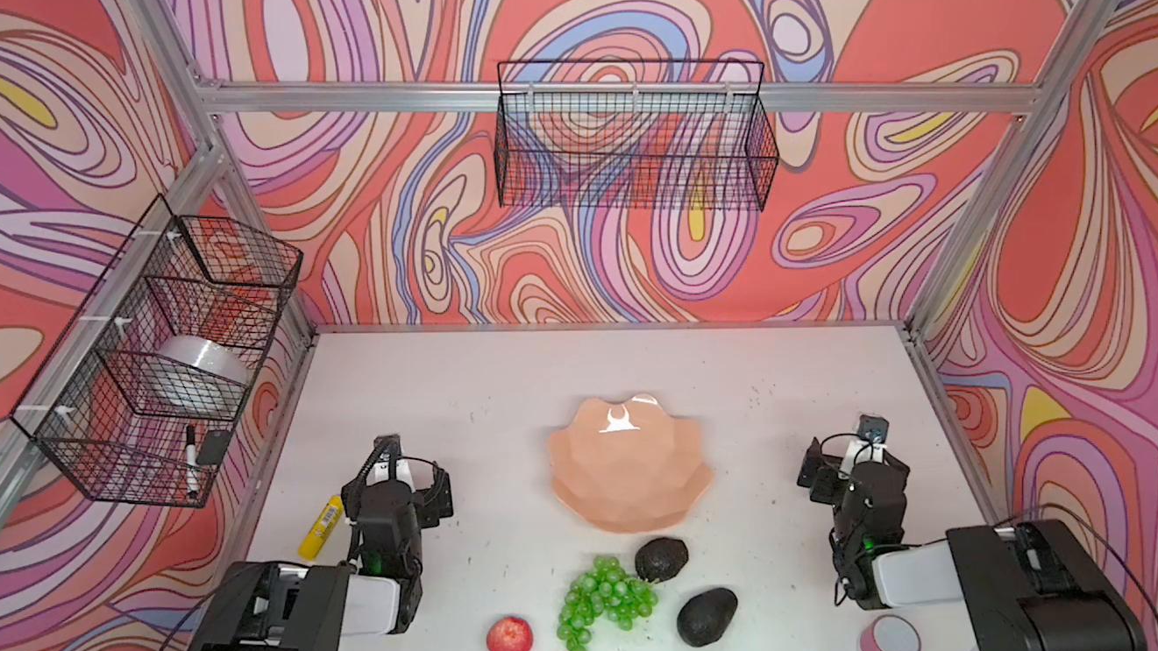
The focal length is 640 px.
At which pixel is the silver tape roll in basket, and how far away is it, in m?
(185, 364), 0.701 m
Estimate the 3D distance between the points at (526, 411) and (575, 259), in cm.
29.3
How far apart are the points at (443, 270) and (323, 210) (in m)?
0.22
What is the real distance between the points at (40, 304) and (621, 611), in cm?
74.6
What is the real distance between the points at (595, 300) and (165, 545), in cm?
79.5
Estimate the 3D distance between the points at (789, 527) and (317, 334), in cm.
92.8
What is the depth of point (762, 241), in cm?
114.8
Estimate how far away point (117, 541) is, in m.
0.78
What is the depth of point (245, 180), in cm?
101.6
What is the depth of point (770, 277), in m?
1.19
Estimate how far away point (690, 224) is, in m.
1.12
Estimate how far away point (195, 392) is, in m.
0.73
